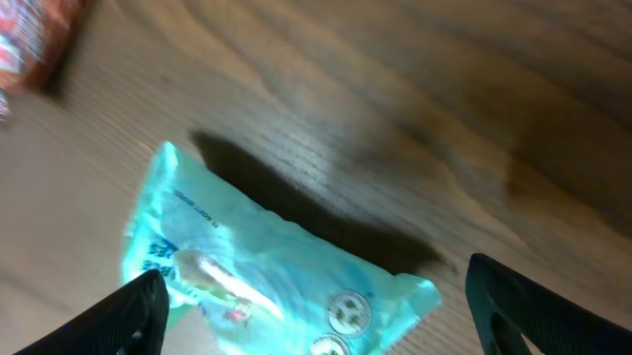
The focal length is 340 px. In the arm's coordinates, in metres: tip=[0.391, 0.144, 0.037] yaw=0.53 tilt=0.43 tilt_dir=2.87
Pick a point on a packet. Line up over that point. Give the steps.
Packet: pixel (294, 300)
Spot straight below the gripper: (326, 262)
Error right in the image ≈ -0.009 m
Error up in the image ≈ -0.011 m
Image right, in the arm's axes = (cos(yaw), sin(yaw)) = (cos(0.53), sin(0.53)) = (0.863, 0.506)
Image up, in the arm's axes = (-sin(yaw), cos(yaw)) = (-0.506, 0.863)
Move = error right · image right + error up · image up = -0.009 · (0.863, 0.506) + (-0.011) · (-0.506, 0.863) = (-0.002, -0.014) m
Target = tip + move = (0.391, 0.144) + (-0.002, -0.014) = (0.389, 0.130) m
Distance to move = √((-0.002)² + (-0.014)²) = 0.014 m
Already lined up (within 0.02 m)? 0.014 < 0.02, so yes
